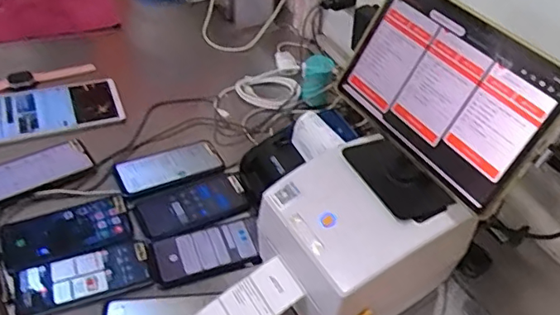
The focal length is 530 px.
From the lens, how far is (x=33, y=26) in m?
1.159

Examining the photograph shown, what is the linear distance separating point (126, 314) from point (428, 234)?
37.5 centimetres

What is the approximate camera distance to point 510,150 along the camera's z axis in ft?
1.695

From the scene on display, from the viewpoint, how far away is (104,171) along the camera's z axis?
0.842 m

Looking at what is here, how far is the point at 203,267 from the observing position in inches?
28.59

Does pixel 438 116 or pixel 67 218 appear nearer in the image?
pixel 438 116

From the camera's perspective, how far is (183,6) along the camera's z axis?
1.285m

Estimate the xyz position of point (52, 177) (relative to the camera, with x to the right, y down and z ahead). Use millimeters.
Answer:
(-337, 29, 806)

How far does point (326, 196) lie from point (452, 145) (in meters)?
0.159

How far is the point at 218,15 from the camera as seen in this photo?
1.164 metres

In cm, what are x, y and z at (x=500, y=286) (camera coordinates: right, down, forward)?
(36.4, 21.3, 86.5)

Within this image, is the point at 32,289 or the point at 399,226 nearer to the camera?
the point at 399,226

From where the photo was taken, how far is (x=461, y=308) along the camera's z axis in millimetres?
950

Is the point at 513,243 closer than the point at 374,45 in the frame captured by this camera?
No

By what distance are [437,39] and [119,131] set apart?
1.856 feet

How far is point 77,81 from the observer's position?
99.7 centimetres

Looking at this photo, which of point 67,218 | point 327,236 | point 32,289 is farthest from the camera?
point 67,218

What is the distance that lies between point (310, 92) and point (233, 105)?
0.148 m

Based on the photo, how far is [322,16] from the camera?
1140mm

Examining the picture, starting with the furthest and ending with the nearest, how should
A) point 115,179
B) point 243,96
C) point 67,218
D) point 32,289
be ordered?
point 243,96 > point 115,179 > point 67,218 > point 32,289

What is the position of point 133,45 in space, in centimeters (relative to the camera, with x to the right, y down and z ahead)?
(-32.7, -25.3, 119.6)

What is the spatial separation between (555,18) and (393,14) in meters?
0.226

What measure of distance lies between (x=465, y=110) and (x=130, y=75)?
815mm
